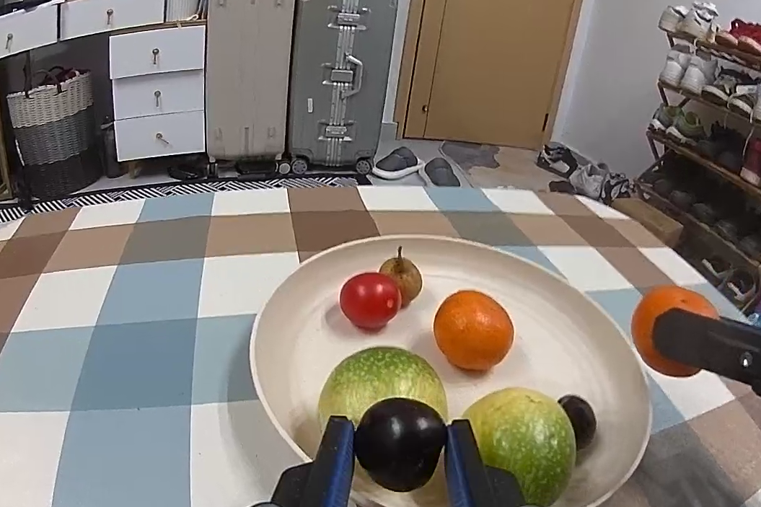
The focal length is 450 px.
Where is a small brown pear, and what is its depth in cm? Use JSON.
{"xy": [401, 276], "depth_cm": 24.9}
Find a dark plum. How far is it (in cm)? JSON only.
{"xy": [401, 460], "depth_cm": 11.4}
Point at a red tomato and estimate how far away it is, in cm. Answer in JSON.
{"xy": [370, 299], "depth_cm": 22.7}
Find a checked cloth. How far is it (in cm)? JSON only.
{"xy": [123, 370], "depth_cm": 19.5}
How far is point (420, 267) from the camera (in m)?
0.284
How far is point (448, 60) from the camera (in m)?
1.912
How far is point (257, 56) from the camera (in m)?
1.258
